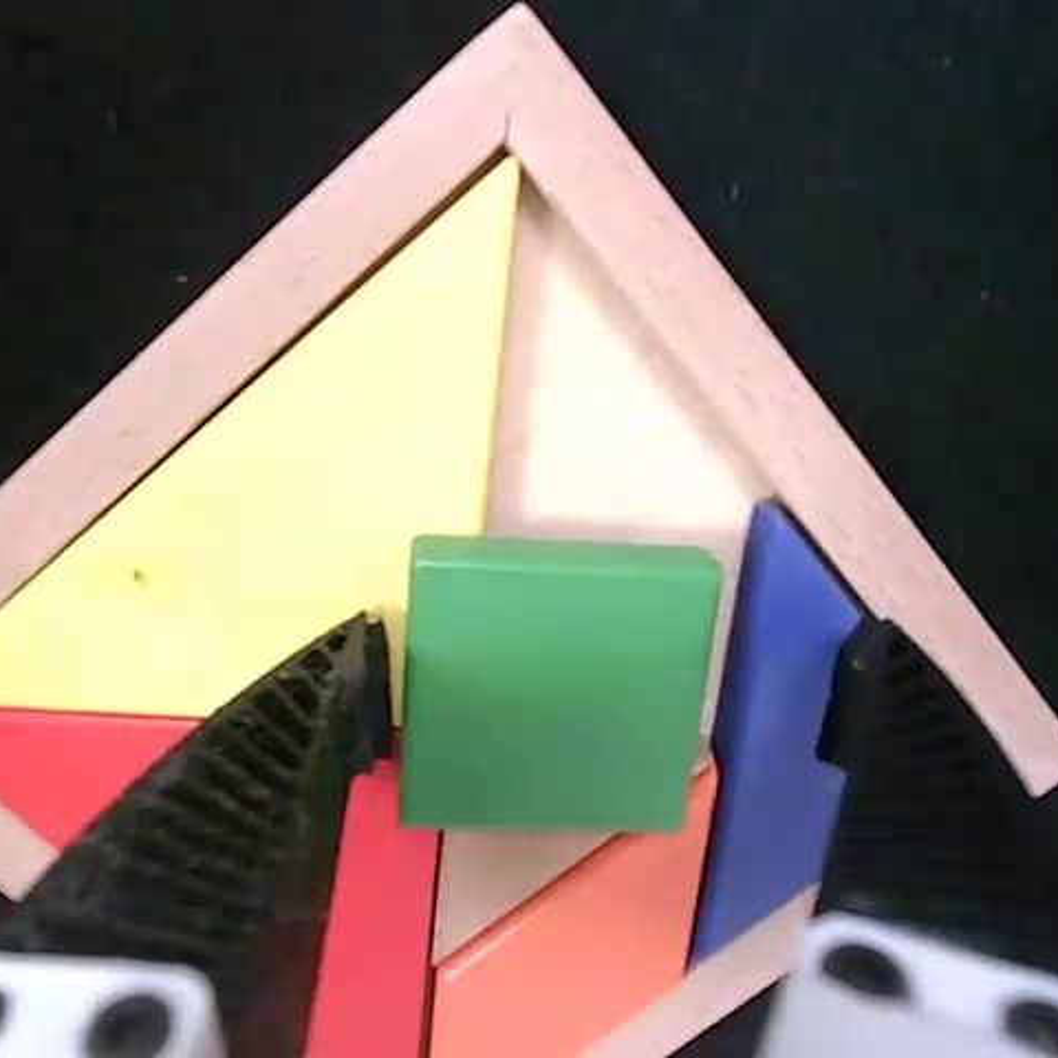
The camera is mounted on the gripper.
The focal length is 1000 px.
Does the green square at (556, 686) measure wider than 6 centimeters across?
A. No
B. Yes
A.
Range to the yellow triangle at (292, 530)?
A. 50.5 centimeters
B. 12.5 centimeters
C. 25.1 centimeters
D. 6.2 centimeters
B.
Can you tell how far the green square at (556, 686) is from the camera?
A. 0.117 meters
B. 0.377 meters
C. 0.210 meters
A.
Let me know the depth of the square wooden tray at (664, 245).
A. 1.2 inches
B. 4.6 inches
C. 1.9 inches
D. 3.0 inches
B.
